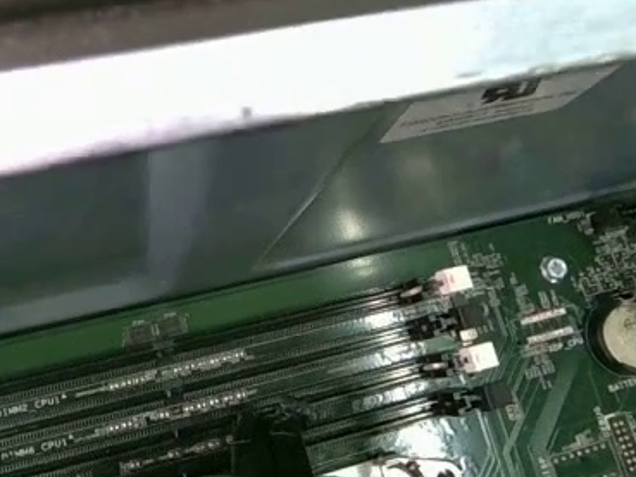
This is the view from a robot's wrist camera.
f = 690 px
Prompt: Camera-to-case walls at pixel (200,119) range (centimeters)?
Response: Relative to the camera, the case walls at pixel (200,119) sit at a depth of 4.3 centimetres.

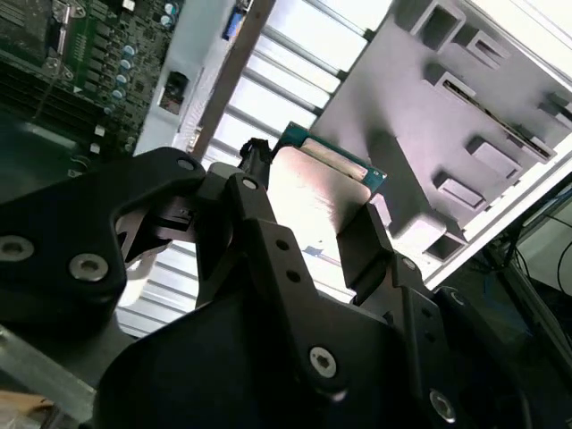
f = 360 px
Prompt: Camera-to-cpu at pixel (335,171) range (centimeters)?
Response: Relative to the camera, the cpu at pixel (335,171) sits at a depth of 14.5 centimetres.

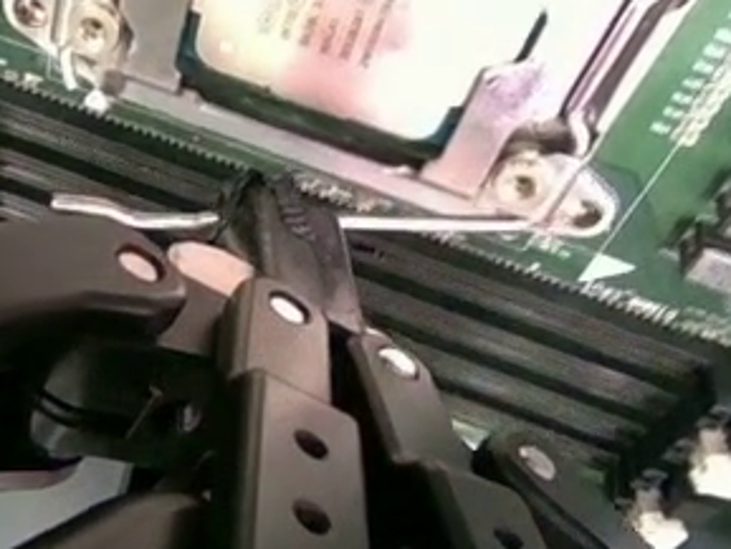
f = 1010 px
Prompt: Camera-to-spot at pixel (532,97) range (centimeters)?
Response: Relative to the camera, the spot at pixel (532,97) sits at a depth of 14.9 centimetres.

